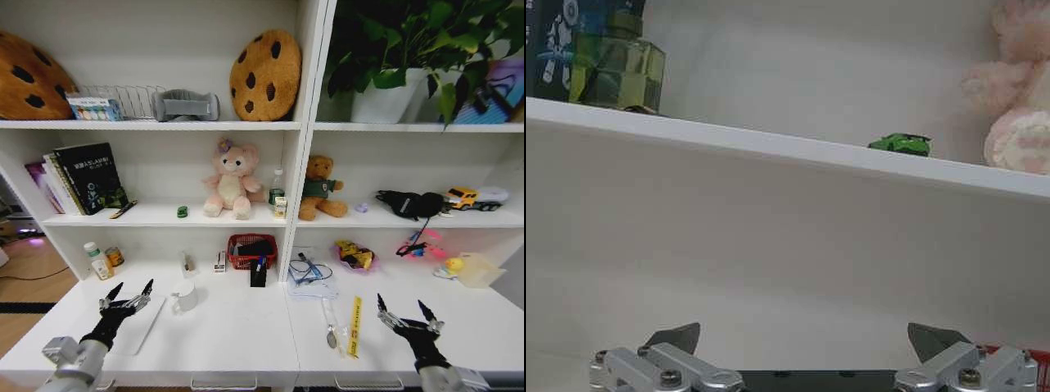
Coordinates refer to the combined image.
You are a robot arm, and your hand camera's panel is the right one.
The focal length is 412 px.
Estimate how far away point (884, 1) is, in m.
0.525
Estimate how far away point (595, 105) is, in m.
0.441
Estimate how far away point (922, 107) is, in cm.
53.7
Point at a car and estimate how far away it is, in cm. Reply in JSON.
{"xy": [899, 144], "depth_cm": 37.1}
